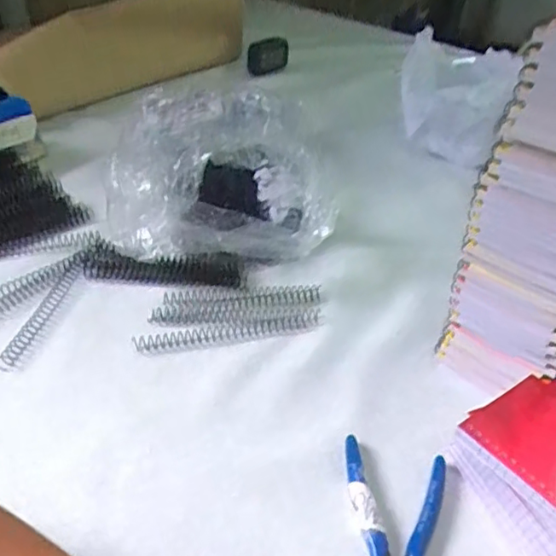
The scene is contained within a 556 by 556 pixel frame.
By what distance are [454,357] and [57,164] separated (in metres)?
0.598

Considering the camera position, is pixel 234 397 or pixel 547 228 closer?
pixel 547 228

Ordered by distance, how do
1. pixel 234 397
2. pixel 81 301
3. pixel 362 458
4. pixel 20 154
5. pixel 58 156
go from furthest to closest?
pixel 58 156
pixel 20 154
pixel 81 301
pixel 234 397
pixel 362 458

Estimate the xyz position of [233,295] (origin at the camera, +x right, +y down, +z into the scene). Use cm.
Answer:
(-4.2, 1.7, 55.3)

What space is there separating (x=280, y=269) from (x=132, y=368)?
0.580ft

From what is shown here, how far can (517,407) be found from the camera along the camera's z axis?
38.0 cm

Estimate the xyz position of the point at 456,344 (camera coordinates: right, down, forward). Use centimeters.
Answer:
(14.7, 5.4, 47.9)

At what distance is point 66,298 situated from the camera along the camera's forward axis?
0.543 metres

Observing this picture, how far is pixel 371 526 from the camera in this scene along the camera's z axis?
1.215 ft

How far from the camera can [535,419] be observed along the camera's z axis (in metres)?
0.373

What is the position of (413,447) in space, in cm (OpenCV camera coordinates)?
(10.2, 12.8, 44.1)

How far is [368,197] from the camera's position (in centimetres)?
75.2

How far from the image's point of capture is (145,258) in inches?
21.27

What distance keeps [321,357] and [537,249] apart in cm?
19.6

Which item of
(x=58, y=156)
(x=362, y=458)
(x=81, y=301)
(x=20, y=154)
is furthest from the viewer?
(x=58, y=156)

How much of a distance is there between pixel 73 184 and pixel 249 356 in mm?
336

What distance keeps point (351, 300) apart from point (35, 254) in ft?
1.053

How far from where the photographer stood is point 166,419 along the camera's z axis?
17.73 inches

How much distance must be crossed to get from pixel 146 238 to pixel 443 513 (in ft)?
1.078

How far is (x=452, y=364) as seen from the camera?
487mm

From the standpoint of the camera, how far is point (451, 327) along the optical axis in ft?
1.568

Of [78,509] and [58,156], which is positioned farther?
[58,156]
